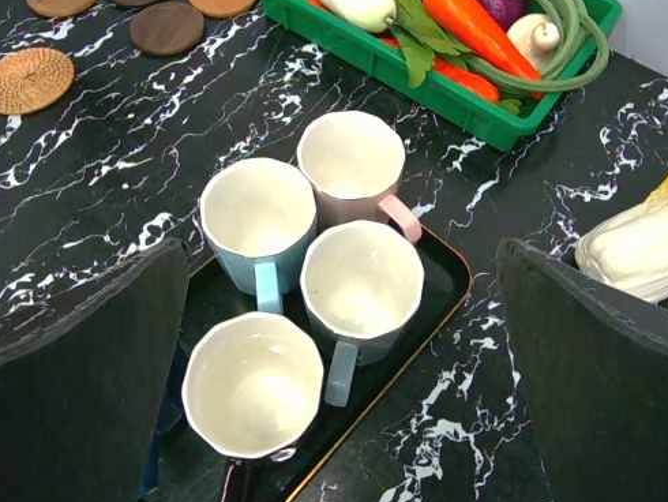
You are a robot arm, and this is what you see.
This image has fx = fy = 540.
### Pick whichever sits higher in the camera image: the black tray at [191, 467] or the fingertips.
the fingertips

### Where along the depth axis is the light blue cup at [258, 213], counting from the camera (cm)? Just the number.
40.5

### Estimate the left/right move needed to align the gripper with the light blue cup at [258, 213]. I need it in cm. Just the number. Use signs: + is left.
+6.7

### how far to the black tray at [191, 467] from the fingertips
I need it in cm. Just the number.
32.6

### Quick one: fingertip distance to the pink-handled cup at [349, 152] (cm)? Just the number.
29.7

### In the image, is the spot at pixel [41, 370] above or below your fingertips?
below

